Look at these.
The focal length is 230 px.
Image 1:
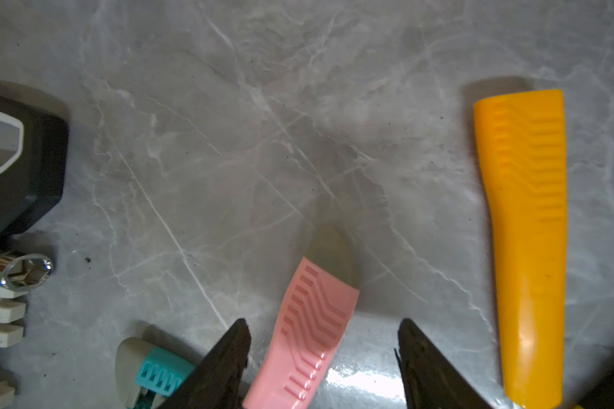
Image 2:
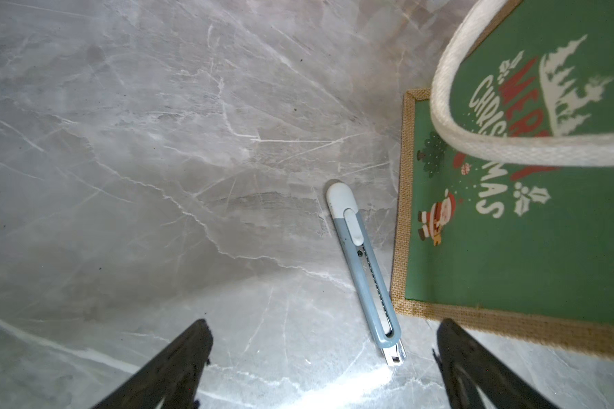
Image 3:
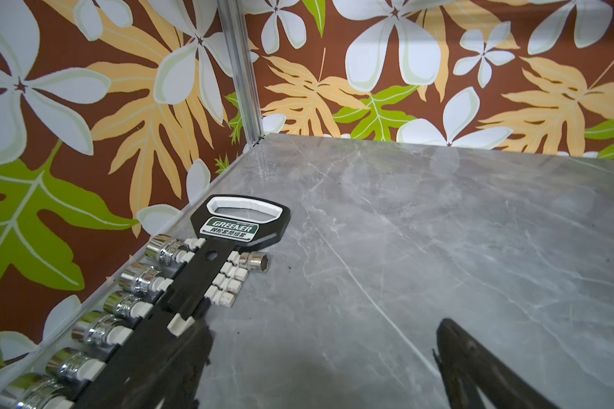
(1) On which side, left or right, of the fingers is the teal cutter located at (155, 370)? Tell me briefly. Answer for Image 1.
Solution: From what I can see, left.
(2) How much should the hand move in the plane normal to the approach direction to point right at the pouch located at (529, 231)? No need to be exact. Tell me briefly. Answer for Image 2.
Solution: Adjust 122 millimetres right and 13 millimetres up.
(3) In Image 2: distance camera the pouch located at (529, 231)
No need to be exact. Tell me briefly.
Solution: About 135 millimetres from the camera.
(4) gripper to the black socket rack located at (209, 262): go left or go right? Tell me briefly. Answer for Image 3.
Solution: Confirmed: left.
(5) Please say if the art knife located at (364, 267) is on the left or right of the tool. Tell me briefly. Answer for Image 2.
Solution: Right, no doubt.
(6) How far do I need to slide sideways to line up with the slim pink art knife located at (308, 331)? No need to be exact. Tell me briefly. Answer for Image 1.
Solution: Maybe 7 millimetres left.
